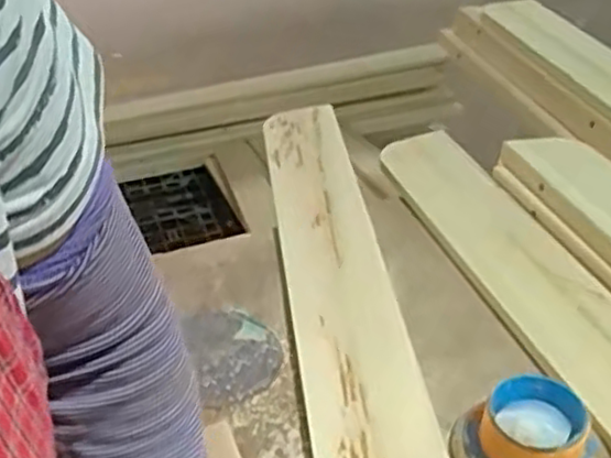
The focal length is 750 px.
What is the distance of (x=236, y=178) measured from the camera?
6.596ft

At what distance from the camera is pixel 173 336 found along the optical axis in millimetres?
353

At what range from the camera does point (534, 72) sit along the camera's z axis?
100.1cm

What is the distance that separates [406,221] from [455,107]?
1.465 meters

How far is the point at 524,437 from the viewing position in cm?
51.4

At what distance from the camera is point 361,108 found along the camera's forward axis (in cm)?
238.1

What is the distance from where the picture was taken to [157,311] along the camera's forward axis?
347 mm

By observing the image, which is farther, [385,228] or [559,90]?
[559,90]

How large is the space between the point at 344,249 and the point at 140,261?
43.2 centimetres

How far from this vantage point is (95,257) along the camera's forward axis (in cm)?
29.6

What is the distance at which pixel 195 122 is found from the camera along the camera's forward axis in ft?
6.863

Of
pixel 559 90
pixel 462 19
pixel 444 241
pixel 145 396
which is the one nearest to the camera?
pixel 145 396

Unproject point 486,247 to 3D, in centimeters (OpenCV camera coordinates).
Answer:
(18.5, 1.9, 77.6)

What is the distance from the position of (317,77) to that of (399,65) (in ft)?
0.866

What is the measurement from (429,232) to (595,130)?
259 mm

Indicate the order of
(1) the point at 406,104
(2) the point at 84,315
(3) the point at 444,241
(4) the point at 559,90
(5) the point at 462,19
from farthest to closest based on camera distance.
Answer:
(1) the point at 406,104 → (5) the point at 462,19 → (4) the point at 559,90 → (3) the point at 444,241 → (2) the point at 84,315

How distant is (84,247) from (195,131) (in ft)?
5.965

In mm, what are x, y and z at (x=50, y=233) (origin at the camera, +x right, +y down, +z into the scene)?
(-95, 2, 278)

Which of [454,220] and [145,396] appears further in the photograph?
[454,220]

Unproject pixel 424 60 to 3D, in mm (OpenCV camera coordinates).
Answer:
(357, -506, 2298)

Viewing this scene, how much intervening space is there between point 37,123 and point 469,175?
683mm

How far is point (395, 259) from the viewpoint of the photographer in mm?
806

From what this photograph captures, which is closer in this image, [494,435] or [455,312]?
[494,435]
